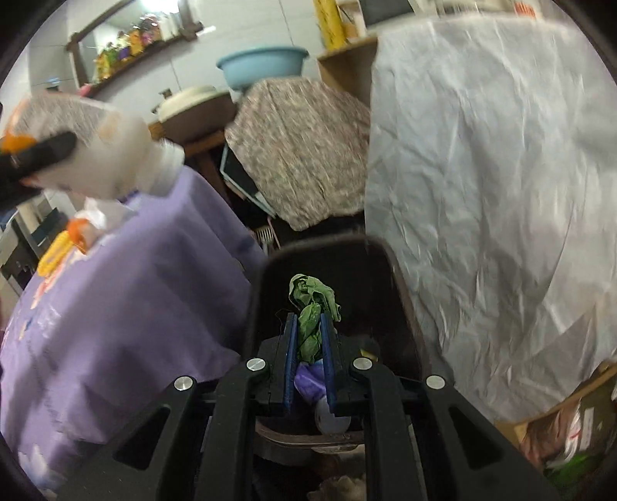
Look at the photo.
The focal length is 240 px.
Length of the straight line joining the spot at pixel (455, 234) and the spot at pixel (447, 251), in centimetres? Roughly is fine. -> about 6 cm
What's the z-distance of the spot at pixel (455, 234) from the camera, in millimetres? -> about 432 mm
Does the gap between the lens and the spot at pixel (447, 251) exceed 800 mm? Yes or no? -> no
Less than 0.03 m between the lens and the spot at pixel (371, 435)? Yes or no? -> no
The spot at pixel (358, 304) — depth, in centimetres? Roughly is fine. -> about 45 cm
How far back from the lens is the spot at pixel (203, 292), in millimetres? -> about 230 mm
